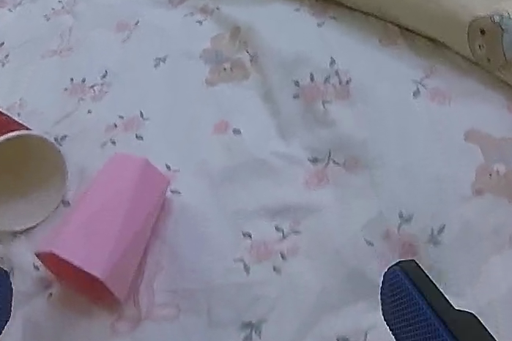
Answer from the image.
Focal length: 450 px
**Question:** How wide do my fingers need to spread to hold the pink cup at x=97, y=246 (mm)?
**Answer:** 59 millimeters

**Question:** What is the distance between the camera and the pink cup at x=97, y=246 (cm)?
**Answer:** 27.4 centimeters

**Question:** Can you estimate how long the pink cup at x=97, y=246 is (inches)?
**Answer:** 4.1 inches

